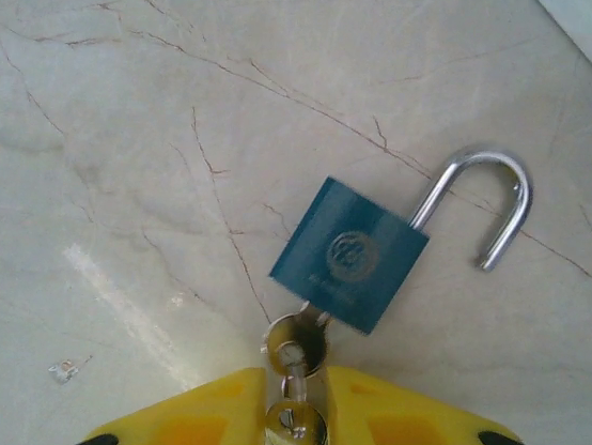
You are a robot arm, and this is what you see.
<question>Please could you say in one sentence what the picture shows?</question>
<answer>The picture shows an open blue-green padlock on a veined, pale surface, with yellow gripper fingers at the bottom edge.</answer>
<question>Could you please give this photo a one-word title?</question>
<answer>Padlock</answer>
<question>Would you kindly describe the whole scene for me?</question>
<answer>A blue-green padlock with its silvery shackle open lies on a pale, marble-like surface with reddish-brown veins. Two yellow gripper fingers reach in from the bottom edge, with round metallic parts between them just below the lock.</answer>
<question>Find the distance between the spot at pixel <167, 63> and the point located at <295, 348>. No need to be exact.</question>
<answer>Around 7 cm.</answer>
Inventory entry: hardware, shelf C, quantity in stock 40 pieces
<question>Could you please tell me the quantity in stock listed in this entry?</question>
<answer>The quantity in stock is 40 pieces.</answer>
